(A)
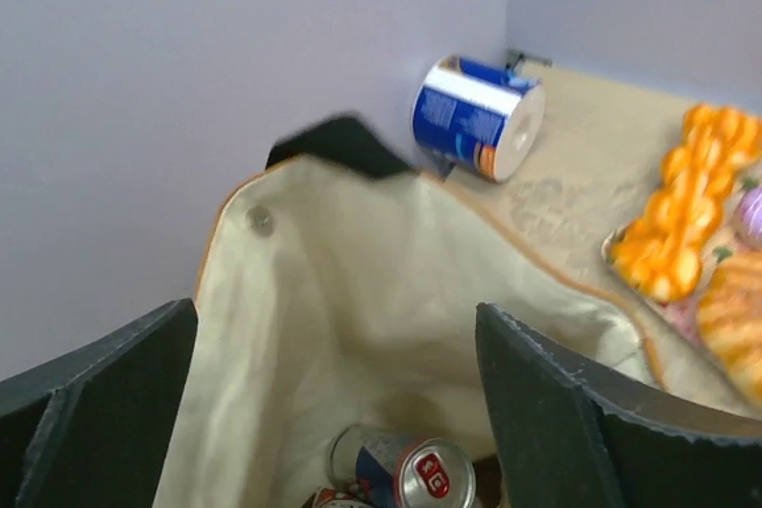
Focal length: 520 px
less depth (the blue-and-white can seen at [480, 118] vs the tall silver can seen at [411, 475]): the tall silver can
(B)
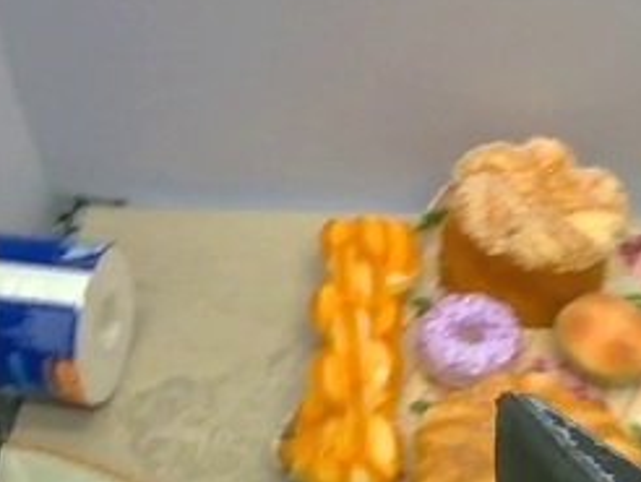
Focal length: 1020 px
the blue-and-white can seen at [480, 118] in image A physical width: 13.5 cm
